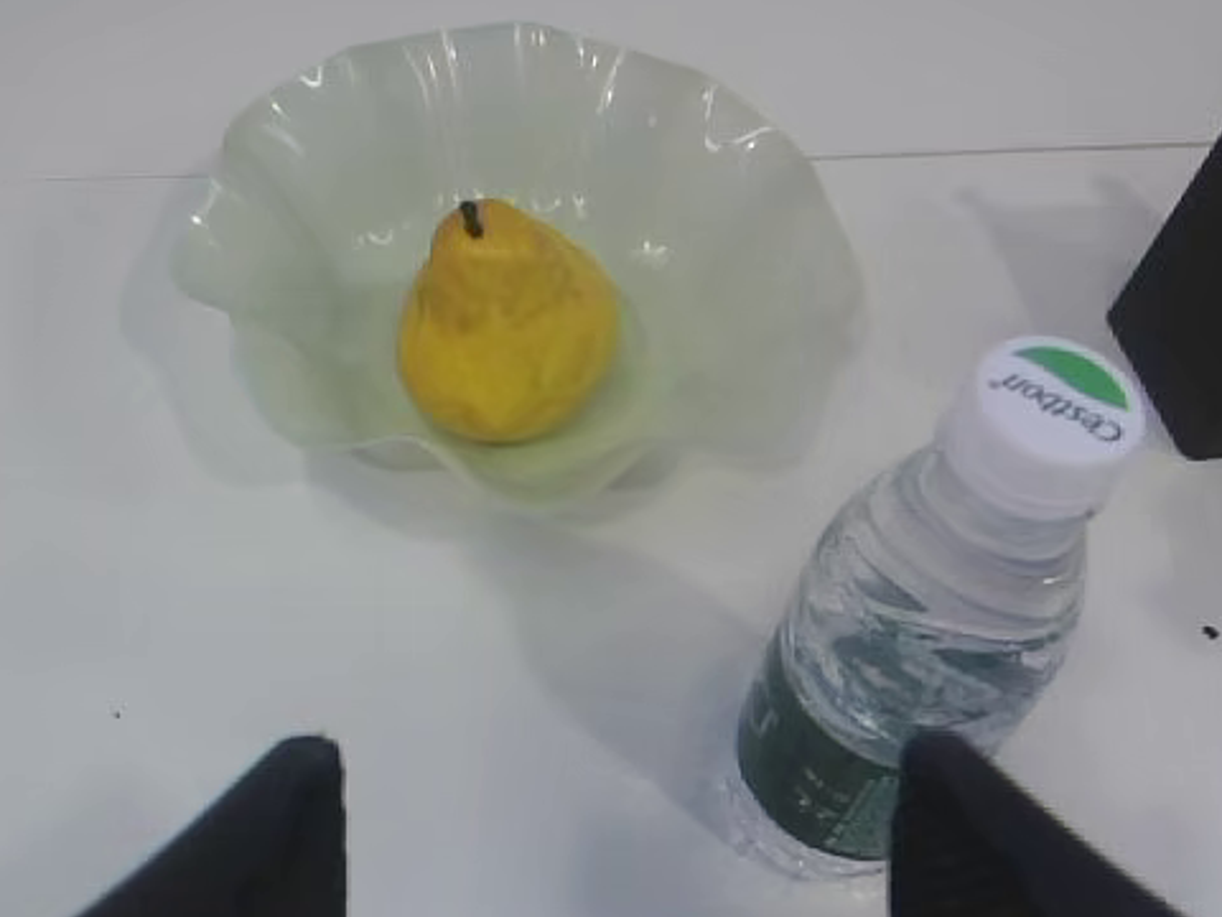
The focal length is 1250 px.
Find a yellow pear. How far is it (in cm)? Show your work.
Location: (507, 322)
Edge pixels: (463, 439), (555, 229)
Size in pixels = √((555 − 463)² + (439 − 229)²) = 229 px
Actual size ≈ 7.2 cm
Depth = focal length × actual size / size in pixels = 1250 × 7.2 / 229 = 39.3 cm
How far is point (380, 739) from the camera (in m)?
0.360
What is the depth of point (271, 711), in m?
0.362
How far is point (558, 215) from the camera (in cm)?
47.8
